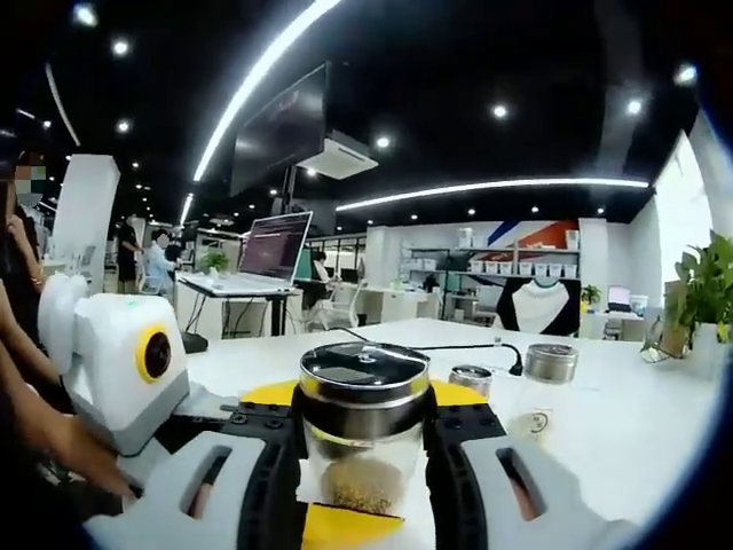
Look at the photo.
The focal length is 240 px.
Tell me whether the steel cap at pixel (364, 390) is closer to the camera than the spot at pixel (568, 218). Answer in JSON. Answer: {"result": true}
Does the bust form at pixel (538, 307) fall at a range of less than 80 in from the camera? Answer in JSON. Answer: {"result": true}
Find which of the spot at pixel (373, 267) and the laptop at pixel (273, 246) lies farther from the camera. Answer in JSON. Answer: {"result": "spot at pixel (373, 267)"}
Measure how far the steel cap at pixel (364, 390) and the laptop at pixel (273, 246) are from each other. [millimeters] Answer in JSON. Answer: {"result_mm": 758}
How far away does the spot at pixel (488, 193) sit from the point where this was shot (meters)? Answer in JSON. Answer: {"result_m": 4.278}
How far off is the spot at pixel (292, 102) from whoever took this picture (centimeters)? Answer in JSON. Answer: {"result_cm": 62.1}
